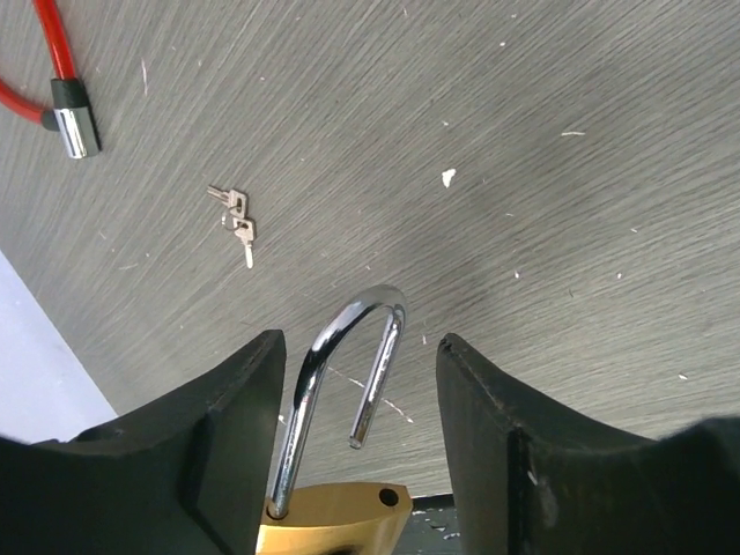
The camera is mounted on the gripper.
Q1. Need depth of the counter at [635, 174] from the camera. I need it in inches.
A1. That's 8.5 in.

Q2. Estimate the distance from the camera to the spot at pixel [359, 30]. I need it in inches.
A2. The depth is 10.1 in.

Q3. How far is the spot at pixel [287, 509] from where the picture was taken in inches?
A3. Estimated at 6.5 in.

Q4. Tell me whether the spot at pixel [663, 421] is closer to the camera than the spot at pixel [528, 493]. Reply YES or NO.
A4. NO

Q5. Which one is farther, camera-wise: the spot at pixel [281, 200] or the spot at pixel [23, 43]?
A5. The spot at pixel [23, 43] lies farther out.

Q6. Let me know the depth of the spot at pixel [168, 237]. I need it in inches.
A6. Looks like 16.6 in.

